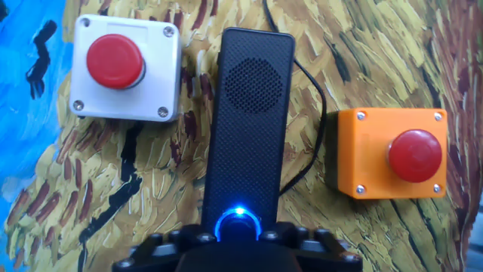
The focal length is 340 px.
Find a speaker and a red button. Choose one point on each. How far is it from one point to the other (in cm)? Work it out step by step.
Speaker: pixel (255, 57), depth ≈ 26.8 cm
Red button: pixel (415, 150), depth ≈ 24.8 cm
Difference in the image plane ≈ 13.6 cm
Depth difference = 26.8 - 24.8 = 2.0 cm
Distance = √(difference in the image plane² + depth difference²) = √(13.6² + 2.0²) = 13.7 cm
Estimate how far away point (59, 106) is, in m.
0.301
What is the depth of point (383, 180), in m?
0.271
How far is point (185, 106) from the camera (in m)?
0.314
